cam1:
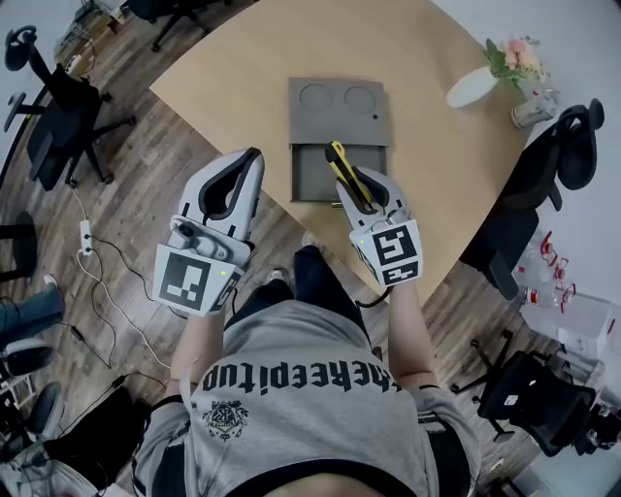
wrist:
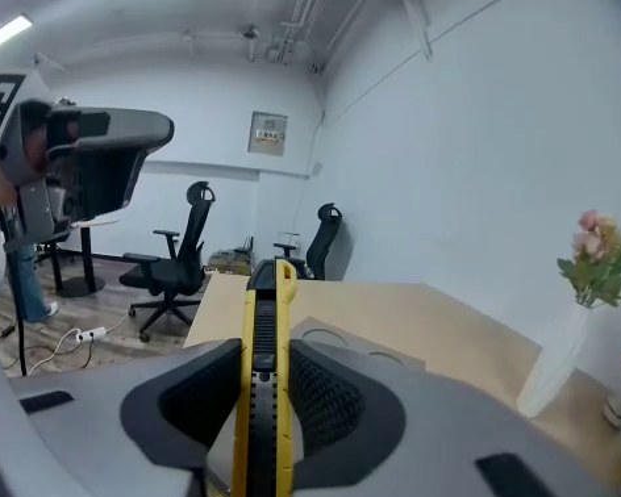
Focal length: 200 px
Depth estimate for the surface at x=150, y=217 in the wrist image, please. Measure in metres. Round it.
2.2 metres
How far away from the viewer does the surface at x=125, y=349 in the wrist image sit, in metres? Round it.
0.9 metres
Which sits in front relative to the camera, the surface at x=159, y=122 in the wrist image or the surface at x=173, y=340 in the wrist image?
the surface at x=159, y=122 in the wrist image
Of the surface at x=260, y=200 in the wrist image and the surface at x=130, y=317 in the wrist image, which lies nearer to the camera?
the surface at x=130, y=317 in the wrist image
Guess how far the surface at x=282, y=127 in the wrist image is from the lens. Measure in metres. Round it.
2.4 metres
